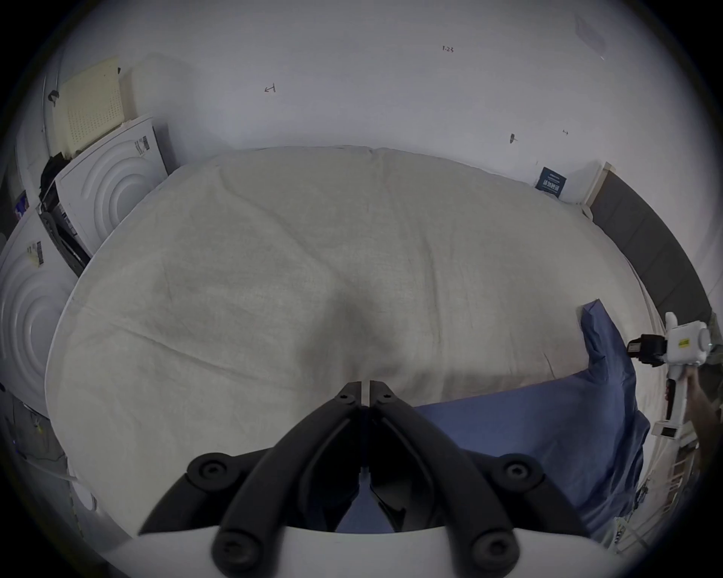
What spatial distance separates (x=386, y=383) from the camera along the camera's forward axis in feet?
0.662

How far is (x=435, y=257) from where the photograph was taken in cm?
31.8

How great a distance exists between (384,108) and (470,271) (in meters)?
0.710

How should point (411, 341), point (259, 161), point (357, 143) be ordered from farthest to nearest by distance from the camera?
point (357, 143), point (259, 161), point (411, 341)

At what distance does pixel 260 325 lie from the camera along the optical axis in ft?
0.752

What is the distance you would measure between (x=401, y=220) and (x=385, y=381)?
0.914 feet

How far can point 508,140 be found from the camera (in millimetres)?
605

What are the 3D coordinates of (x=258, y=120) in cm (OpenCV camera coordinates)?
(-42.6, -69.9, 63.2)

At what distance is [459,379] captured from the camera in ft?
0.679

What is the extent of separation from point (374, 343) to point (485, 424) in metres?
0.153

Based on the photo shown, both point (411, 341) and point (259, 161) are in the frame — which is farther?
point (259, 161)

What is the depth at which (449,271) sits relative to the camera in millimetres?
301

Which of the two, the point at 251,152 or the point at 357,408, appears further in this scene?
the point at 251,152

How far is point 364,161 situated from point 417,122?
0.336 m

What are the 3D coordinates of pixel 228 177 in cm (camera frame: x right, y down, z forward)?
(-38.3, -32.4, 48.4)

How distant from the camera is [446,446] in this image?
0.176 ft

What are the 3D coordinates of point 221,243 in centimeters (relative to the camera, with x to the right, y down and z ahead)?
(-23.8, -7.9, 30.9)

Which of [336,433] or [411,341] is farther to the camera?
[411,341]

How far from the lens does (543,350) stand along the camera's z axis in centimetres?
23.0

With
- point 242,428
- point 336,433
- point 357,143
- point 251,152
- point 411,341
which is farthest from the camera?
point 357,143

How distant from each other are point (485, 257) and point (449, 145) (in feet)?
2.096

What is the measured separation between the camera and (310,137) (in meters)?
0.706

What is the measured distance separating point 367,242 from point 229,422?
0.298 metres
